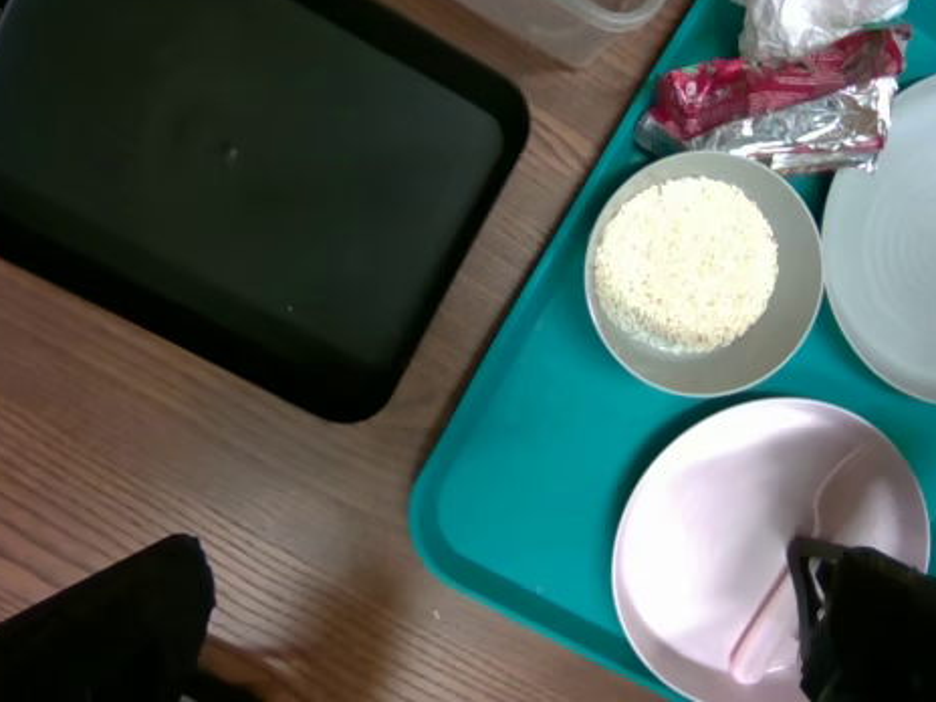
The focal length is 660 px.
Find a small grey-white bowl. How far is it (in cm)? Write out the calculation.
Position in the image: (715, 372)
Endpoints: (704, 152), (704, 396)
Size in the image = 396 - 152 = 244 px
Actual size ≈ 12.5 cm
Distance = focal length × actual size / size in the image = 660 × 12.5 / 244 = 33.8 cm
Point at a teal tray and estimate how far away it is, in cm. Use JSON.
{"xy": [557, 432], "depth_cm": 37.0}
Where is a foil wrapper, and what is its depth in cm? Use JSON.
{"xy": [824, 136], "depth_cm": 32.2}
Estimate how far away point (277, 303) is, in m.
0.351
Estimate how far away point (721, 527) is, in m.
0.382
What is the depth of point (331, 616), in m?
0.373
